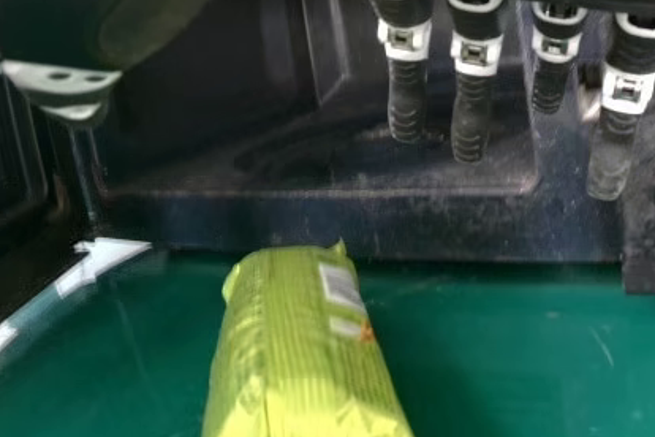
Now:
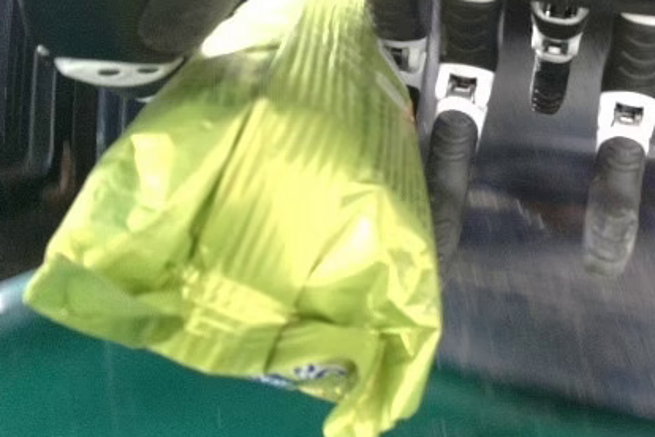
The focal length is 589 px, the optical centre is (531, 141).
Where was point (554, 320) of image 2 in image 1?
[428, 208]
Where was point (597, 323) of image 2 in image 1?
[457, 205]
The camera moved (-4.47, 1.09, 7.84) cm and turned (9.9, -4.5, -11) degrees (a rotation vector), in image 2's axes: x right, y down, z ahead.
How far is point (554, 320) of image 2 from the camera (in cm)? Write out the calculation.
Same point in image 1: (428, 208)
Lens distortion: small
Corrected for the turn = (428, 208) rotated by (-9.9, 4.5, 11) degrees = (451, 295)
Shift in x = 451 - 554 = -103 px
Pixels from centre = 451 - 531 = -80 px
Depth = (focal length * move right - pixels from centre * move ahead) / shift = (589 * (-4.47) - (-80) * 7.84) / (-103) = (-2632.83 - (-627.2)) / (-103) = -2005.63 / (-103) = 19.5 cm
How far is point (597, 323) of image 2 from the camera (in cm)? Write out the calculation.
Same point in image 1: (457, 205)
Lens distortion: small
Corrected for the turn = (457, 205) rotated by (-9.9, 4.5, 11) degrees = (481, 298)
Shift in x = 481 - 597 = -116 px
Pixels from centre = 481 - 531 = -50 px
Depth = (focal length * move right - pixels from centre * move ahead) / shift = (589 * (-4.47) - (-50) * 7.84) / (-116) = (-2632.83 - (-392)) / (-116) = -2240.83 / (-116) = 19.3 cm
